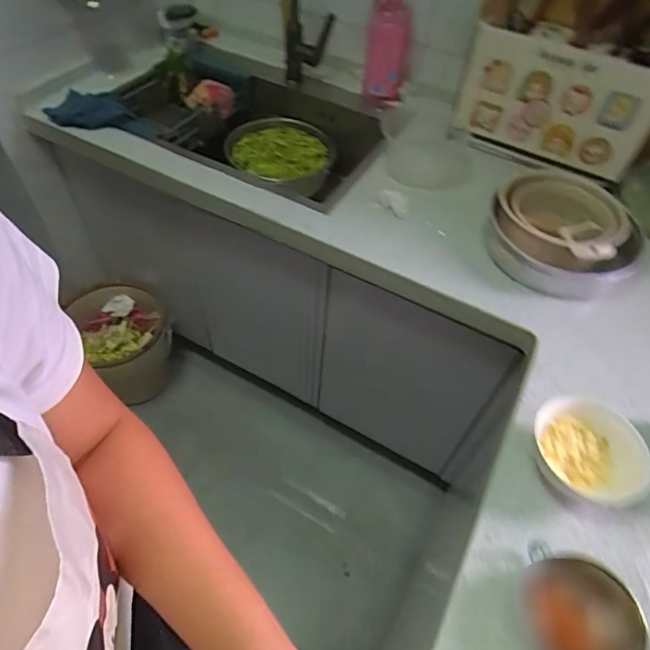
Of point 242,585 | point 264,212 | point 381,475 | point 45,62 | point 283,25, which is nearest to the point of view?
point 242,585

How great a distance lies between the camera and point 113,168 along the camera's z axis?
0.988 m

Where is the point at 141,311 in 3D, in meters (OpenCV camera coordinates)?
(-0.524, -0.037, 1.354)

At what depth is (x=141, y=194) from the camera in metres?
1.028

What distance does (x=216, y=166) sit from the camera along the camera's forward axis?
3.100 feet

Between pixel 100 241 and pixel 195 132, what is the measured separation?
444 millimetres

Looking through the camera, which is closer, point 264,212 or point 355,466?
point 264,212

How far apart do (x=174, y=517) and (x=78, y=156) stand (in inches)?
37.83

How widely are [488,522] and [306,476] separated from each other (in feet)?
3.270

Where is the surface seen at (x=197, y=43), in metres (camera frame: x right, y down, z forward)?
(-0.331, -0.732, 1.235)

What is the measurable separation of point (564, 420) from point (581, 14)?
2.164ft

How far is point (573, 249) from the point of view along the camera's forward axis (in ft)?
2.488

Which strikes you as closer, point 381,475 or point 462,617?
point 462,617

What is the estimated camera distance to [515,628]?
1.565 ft

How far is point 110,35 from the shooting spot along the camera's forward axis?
42.20 inches

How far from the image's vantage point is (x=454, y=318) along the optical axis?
0.806 metres

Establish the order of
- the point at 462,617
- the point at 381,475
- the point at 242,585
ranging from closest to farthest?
the point at 242,585 < the point at 462,617 < the point at 381,475

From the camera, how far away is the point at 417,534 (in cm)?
133.1

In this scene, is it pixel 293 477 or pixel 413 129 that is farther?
pixel 293 477

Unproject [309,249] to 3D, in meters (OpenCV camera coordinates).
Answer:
(-0.029, -0.140, 0.875)

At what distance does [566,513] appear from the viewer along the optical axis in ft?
1.873

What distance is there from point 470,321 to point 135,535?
617 mm

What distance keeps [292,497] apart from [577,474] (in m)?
1.081
